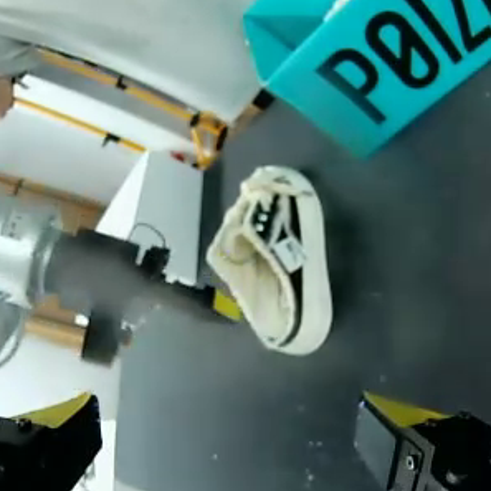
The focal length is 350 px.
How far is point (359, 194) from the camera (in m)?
0.373
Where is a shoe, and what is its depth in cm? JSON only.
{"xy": [268, 248], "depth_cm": 35.4}
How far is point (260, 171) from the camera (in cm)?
44.6
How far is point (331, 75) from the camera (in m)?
0.287
